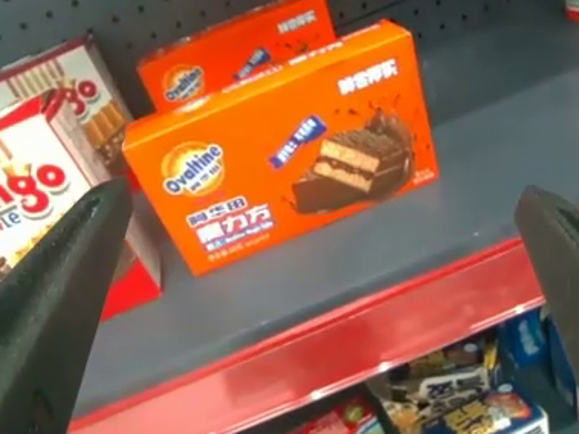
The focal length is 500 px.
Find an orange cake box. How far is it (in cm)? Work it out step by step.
Location: (300, 145)
Edge pixels: (154, 204), (422, 95)
Size in the image = sqrt((422 - 154)^2 + (204 - 95)^2) = 289 px
Actual size ≈ 17.3 cm
Depth = focal length * actual size / size in the image = 500 * 17.3 / 289 = 29.9 cm
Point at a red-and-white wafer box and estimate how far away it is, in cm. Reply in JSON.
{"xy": [67, 68], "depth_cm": 40.8}
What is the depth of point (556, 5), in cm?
49.7
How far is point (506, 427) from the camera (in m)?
0.451
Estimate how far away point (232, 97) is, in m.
0.282
